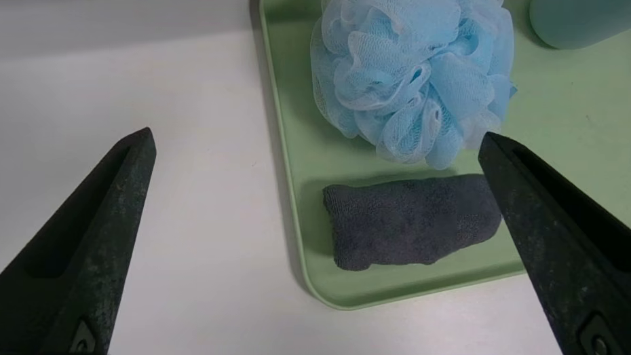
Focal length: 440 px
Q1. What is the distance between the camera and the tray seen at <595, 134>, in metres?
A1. ~0.392 meters

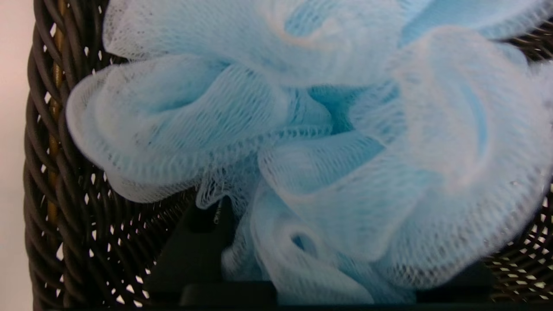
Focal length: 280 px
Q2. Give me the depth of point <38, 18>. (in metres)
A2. ~0.091 meters

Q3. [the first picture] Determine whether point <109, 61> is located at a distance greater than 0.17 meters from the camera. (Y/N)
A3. Y

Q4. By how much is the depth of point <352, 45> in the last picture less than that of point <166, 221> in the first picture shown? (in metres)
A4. 0.230 meters

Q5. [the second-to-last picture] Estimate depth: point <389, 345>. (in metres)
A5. ~0.342 meters

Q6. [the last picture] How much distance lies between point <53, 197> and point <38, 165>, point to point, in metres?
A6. ~0.012 meters

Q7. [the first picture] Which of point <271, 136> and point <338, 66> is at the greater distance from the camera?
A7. Point <271, 136>

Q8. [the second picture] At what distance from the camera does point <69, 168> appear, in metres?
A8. ~0.097 meters

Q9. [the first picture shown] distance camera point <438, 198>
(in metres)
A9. ~0.311 meters

